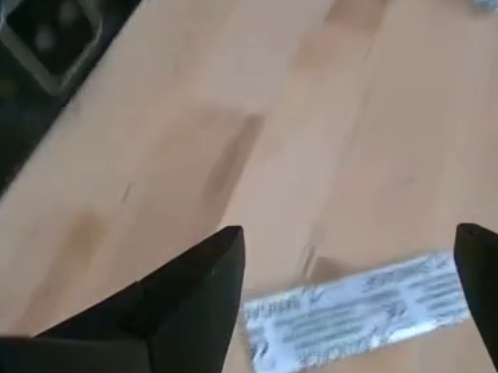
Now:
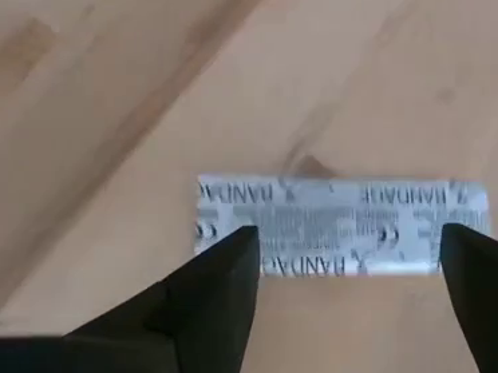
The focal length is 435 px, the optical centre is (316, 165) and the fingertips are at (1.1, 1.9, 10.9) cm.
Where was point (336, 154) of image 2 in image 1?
[338, 257]
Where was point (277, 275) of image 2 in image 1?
[320, 365]
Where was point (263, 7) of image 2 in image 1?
[255, 154]
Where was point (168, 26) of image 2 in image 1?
[189, 187]
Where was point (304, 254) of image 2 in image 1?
[337, 342]
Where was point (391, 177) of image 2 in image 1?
[384, 264]
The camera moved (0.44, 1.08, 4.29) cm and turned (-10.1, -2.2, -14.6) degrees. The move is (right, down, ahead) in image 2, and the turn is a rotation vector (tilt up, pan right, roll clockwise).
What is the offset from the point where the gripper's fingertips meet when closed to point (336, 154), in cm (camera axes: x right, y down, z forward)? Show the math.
Same point in image 1: (338, 257)
Lens distortion: small
Without the rotation = (338, 257) rotated by (10.1, 2.2, 14.6) degrees = (340, 184)
Parallax in y = 184 − 154 = 30 px
Pixels from centre = 184 − 165 = 19 px
Depth = (focal length × move down − pixels from centre × move ahead) / parallax = (435 × 1.08 − 19 × 4.29) / 30 = (469.8 − 81.51) / 30 = 388.29 / 30 = 12.9 cm
Right of the camera = (x − centre x) × depth / focal length = (336 − 316) × 12.9 / 435 = 0.6 cm
Down from the camera = (y − centre y) × depth / focal length = (154 − 165) × 12.9 / 435 = -0.3 cm
From the fingertips = (right, down, depth) − fingertips = (0.6, -0.3, 12.9) − (1.1, 1.9, 10.9) = (-0.5, -2.2, 2.0) cm
Would closing now pinch that exact spot? no
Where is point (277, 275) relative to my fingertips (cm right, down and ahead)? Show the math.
Same point in image 1: (320, 365)
Lens distortion: small
Without the rotation = (320, 365) rotated by (10.1, 2.2, 14.6) degrees = (298, 276)
Parallax in x = 298 − 277 = 21 px
Pixels from centre = 298 − 316 = -18 px
Depth = (focal length × move right − pixels from centre × move ahead) / parallax = (435 × 0.44 − (-18) × 4.29) / 21 = (191.4 − (-77.22)) / 21 = 268.62 / 21 = 12.8 cm
Right of the camera = (x − centre x) × depth / focal length = (277 − 316) × 12.8 / 435 = -1.1 cm
Down from the camera = (y − centre y) × depth / focal length = (275 − 165) × 12.8 / 435 = 3.2 cm
From the fingertips = (right, down, depth) − fingertips = (-1.1, 3.2, 12.8) − (1.1, 1.9, 10.9) = (-2.2, 1.3, 1.9) cm
Would closing now pinch that exact spot? no
